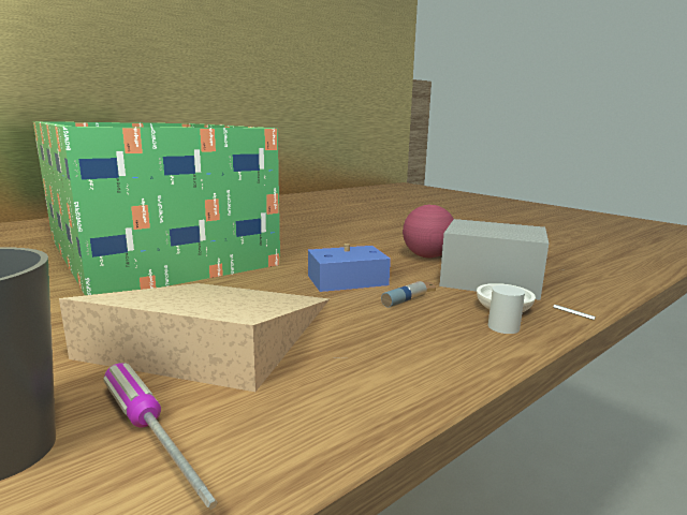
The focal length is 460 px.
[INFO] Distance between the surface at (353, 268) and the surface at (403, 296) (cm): 6.3
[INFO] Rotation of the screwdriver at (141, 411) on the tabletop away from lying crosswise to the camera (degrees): 49
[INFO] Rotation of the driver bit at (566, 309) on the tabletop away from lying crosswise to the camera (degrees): 49
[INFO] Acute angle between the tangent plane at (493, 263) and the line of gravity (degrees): 0
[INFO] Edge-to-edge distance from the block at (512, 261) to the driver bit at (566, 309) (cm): 1.9
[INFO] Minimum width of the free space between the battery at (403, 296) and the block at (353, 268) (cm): 3.2
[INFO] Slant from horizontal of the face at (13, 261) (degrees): 84
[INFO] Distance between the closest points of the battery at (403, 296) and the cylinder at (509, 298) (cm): 7.3
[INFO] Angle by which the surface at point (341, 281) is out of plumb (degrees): 0
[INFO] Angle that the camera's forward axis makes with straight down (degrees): 73
